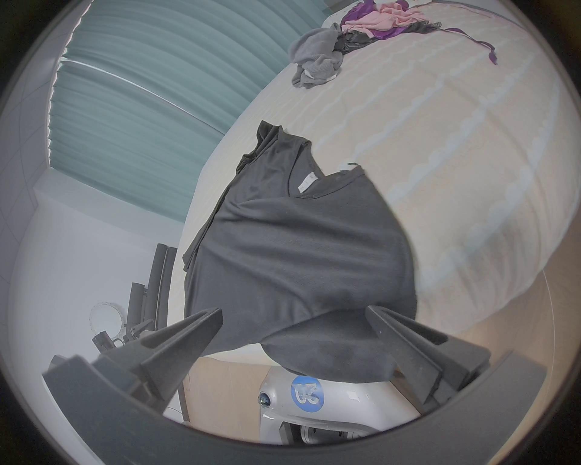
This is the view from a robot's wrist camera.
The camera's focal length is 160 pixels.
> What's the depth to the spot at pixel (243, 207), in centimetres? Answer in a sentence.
From the viewpoint of this photo, the spot at pixel (243, 207) is 31.5 centimetres away.
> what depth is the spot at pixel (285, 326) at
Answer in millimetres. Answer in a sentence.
The estimated depth of the spot at pixel (285, 326) from the camera is 155 millimetres.
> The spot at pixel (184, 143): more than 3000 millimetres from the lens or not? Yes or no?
No.
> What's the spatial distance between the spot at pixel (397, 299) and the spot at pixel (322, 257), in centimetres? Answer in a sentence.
The spot at pixel (322, 257) lies at a distance from the spot at pixel (397, 299) of about 8.1 centimetres.
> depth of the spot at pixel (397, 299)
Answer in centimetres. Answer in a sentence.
From where the picture was taken, the spot at pixel (397, 299) is about 10.0 centimetres away.
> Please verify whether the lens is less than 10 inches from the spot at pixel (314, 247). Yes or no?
Yes.
